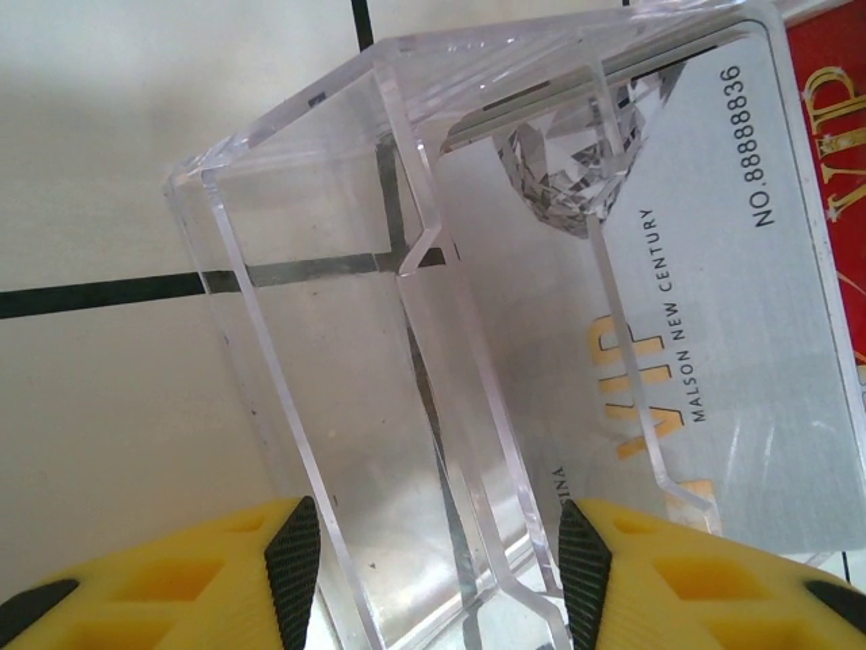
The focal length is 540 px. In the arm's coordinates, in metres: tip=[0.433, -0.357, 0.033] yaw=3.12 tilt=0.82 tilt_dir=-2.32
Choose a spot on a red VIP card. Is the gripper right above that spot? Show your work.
Red VIP card: at (828, 44)
Going straight down, the gripper lands at: (387, 505)
Offset right in the image: about 0.057 m
Offset up in the image: about 0.088 m
Image right, in the arm's axes = (cos(yaw), sin(yaw)) = (cos(3.12), sin(3.12)) = (-1.000, 0.022)
Image up, in the arm's axes = (-sin(yaw), cos(yaw)) = (-0.022, -1.000)
Move = offset right * image right + offset up * image up = 0.057 * (-1.000, 0.022) + 0.088 * (-0.022, -1.000) = (-0.059, -0.087) m
New position = tip + move = (0.433, -0.357) + (-0.059, -0.087) = (0.374, -0.444) m
Length of the move = sqrt((-0.059)^2 + (-0.087)^2) = 0.105 m
Lined up (within 0.02 m)? 0.105 >= 0.02, so no
